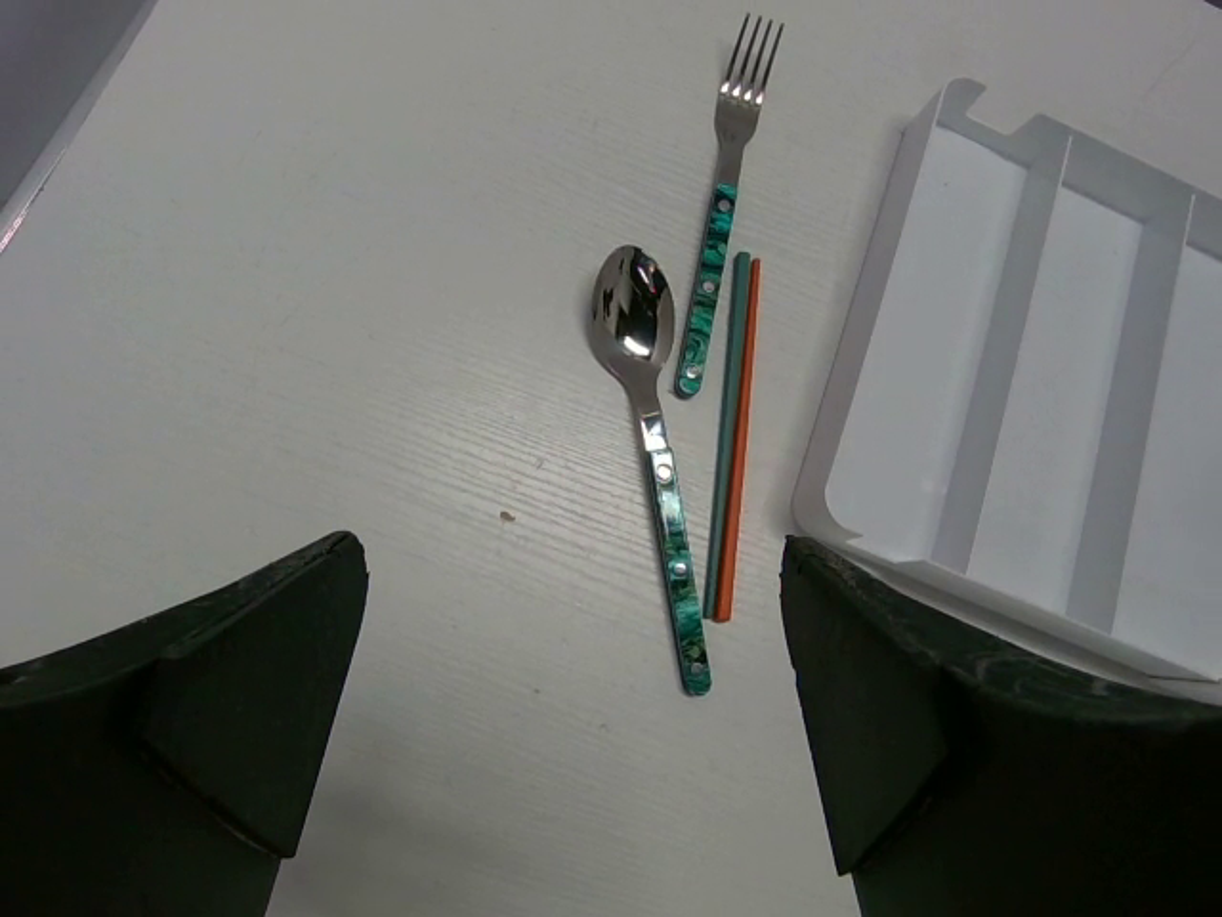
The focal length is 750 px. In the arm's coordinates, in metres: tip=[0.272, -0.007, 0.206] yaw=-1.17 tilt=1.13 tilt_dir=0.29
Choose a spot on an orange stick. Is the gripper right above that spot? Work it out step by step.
Orange stick: pixel (722, 610)
Going straight down, the gripper lands at: (492, 601)
Offset right in the picture ≈ 0.107 m
Offset up in the picture ≈ -0.003 m
Picture right, in the arm's axes = (cos(yaw), sin(yaw)) = (cos(-1.17), sin(-1.17)) = (0.390, -0.921)
Picture up, in the arm's axes = (-sin(yaw), cos(yaw)) = (0.921, 0.390)
Move = offset right × picture right + offset up × picture up = 0.107 × (0.390, -0.921) + (-0.003) × (0.921, 0.390) = (0.039, -0.100) m
Target = tip + move = (0.272, -0.007) + (0.039, -0.100) = (0.311, -0.107) m
Distance to move = √(0.039² + (-0.100)²) = 0.107 m
Lined up (within 0.02 m)? 0.107 ≥ 0.02, so no
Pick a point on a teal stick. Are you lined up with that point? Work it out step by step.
Teal stick: pixel (739, 287)
Going straight down, the gripper lands at: (492, 601)
Offset right in the picture ≈ 0.122 m
Offset up in the picture ≈ 0.161 m
Picture right, in the arm's axes = (cos(yaw), sin(yaw)) = (cos(-1.17), sin(-1.17)) = (0.390, -0.921)
Picture up, in the arm's axes = (-sin(yaw), cos(yaw)) = (0.921, 0.390)
Move = offset right × picture right + offset up × picture up = 0.122 × (0.390, -0.921) + 0.161 × (0.921, 0.390) = (0.196, -0.050) m
Target = tip + move = (0.272, -0.007) + (0.196, -0.050) = (0.468, -0.057) m
Distance to move = √(0.196² + (-0.050)²) = 0.202 m
Lined up (within 0.02 m)? 0.202 ≥ 0.02, so no
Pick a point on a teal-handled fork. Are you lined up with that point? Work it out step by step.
Teal-handled fork: pixel (739, 96)
Going straight down, the gripper lands at: (492, 601)
Offset right in the picture ≈ 0.126 m
Offset up in the picture ≈ 0.276 m
Picture right, in the arm's axes = (cos(yaw), sin(yaw)) = (cos(-1.17), sin(-1.17)) = (0.390, -0.921)
Picture up, in the arm's axes = (-sin(yaw), cos(yaw)) = (0.921, 0.390)
Move = offset right × picture right + offset up × picture up = 0.126 × (0.390, -0.921) + 0.276 × (0.921, 0.390) = (0.303, -0.008) m
Target = tip + move = (0.272, -0.007) + (0.303, -0.008) = (0.575, -0.015) m
Distance to move = √(0.303² + (-0.008)²) = 0.303 m
Lined up (within 0.02 m)? 0.303 ≥ 0.02, so no
